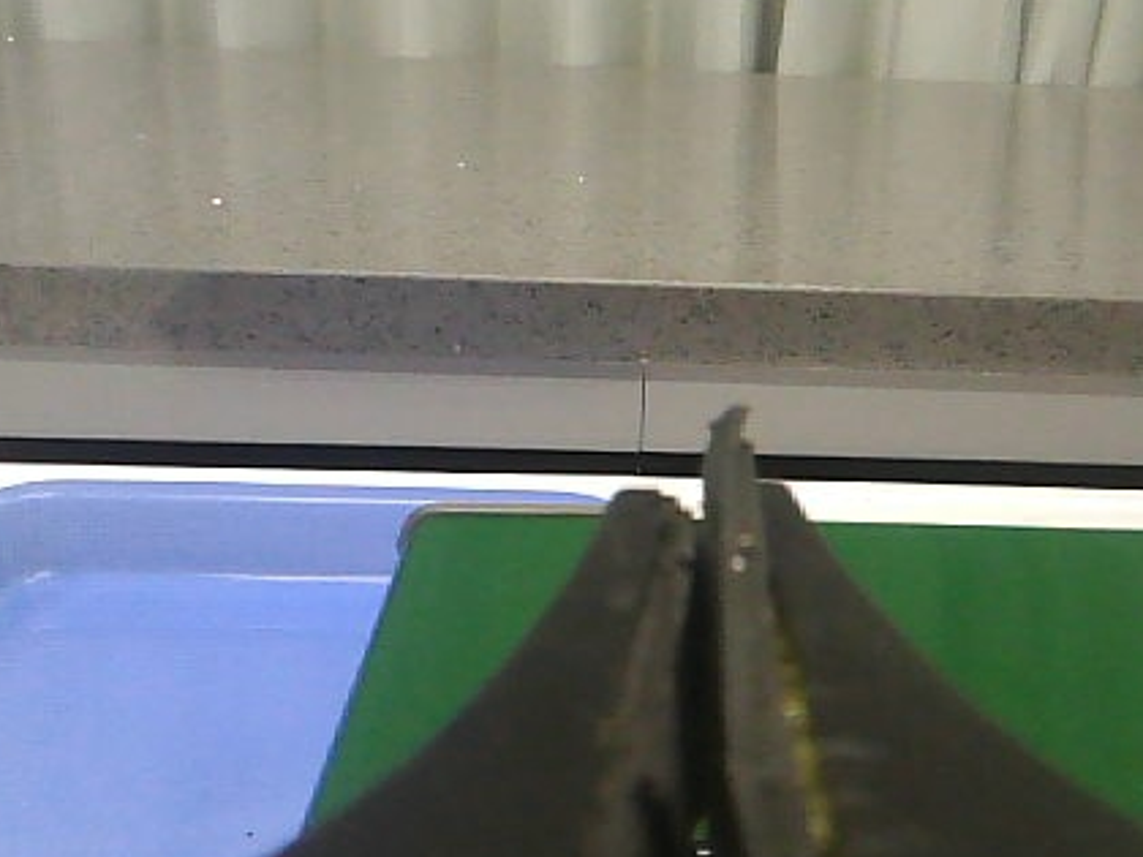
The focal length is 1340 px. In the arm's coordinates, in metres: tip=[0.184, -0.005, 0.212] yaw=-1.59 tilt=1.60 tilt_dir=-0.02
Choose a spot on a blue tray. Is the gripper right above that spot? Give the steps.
Blue tray: pixel (72, 735)
Spot straight below the gripper: below the picture
Error right in the picture: about -0.175 m
Error up in the picture: about 0.257 m
Picture right, in the arm's axes = (cos(yaw), sin(yaw)) = (cos(-1.59), sin(-1.59)) = (-0.019, -1.000)
Picture up, in the arm's axes = (-sin(yaw), cos(yaw)) = (1.000, -0.019)
Move = error right * picture right + error up * picture up = -0.175 * (-0.019, -1.000) + 0.257 * (1.000, -0.019) = (0.260, 0.170) m
Target = tip + move = (0.184, -0.005) + (0.260, 0.170) = (0.444, 0.165) m
Length of the move = sqrt(0.260^2 + 0.170^2) = 0.311 m
Lined up (within 0.02 m)? 0.311 >= 0.02, so no
